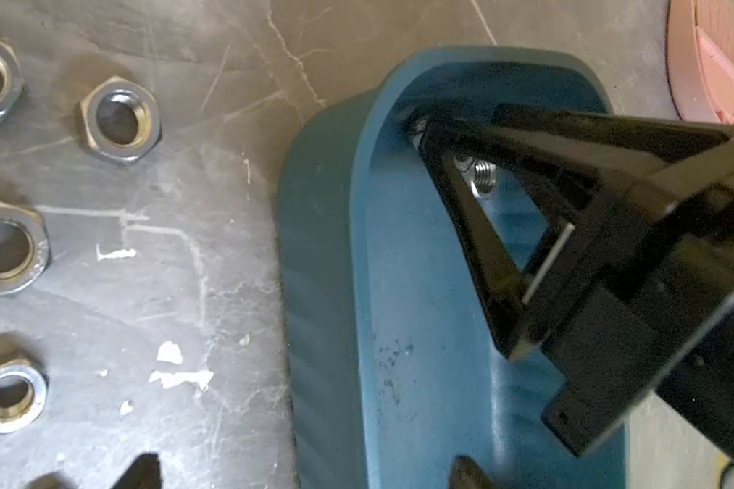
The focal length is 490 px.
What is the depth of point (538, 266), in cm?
15.0
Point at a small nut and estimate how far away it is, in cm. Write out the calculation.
Pixel: (121, 116)
Endpoints: (89, 147), (152, 95)
Apparent size = √((152 − 89)² + (147 − 95)²) = 82 px
True size ≈ 2.5 cm
Distance from the camera = focal length × true size / apparent size = 490 × 2.5 / 82 = 14.9 cm
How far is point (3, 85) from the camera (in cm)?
14.1
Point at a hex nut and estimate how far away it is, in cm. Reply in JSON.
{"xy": [10, 385], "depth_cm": 14.6}
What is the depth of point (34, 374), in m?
0.143
